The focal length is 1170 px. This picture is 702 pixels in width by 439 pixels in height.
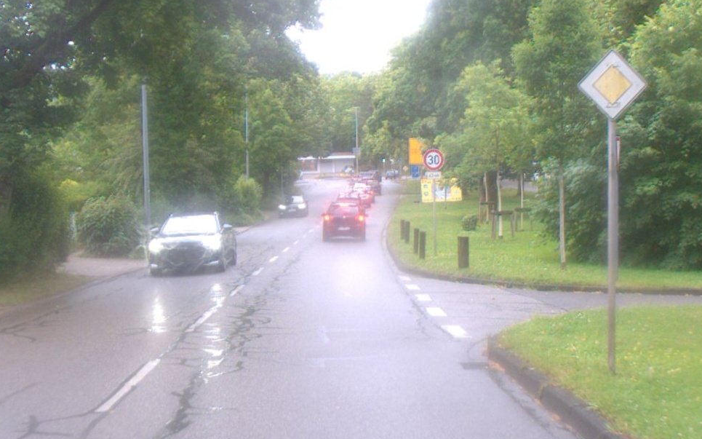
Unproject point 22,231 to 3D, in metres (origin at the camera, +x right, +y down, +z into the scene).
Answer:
(-6.42, 0.23, 22.80)

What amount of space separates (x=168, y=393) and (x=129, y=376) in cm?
107

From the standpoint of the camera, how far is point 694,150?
106ft

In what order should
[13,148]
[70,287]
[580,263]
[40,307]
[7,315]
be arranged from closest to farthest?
1. [7,315]
2. [40,307]
3. [13,148]
4. [70,287]
5. [580,263]

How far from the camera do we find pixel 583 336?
41.1 feet

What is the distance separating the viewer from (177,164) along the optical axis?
1779 inches

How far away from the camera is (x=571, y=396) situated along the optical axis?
9101 mm

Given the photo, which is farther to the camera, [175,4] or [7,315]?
[175,4]

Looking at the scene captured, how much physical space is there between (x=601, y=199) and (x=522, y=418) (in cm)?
2280

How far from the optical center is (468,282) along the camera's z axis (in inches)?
997

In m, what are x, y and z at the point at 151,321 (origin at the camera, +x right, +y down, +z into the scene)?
(-2.80, 1.36, 16.41)

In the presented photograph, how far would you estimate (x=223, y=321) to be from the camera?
16073mm

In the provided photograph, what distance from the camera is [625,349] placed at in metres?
11.3

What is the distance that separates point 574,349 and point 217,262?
18.9 meters

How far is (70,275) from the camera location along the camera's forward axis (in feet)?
89.6

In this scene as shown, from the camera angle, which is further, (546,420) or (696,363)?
(696,363)

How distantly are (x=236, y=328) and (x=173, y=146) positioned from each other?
3049cm

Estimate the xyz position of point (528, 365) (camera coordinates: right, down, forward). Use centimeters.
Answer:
(162, 127, 1078)

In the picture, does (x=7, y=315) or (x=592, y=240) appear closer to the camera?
(x=7, y=315)

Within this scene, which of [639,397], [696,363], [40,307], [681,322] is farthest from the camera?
[40,307]

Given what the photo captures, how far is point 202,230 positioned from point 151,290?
625cm

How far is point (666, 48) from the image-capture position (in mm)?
30992

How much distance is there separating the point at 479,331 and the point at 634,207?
660 inches
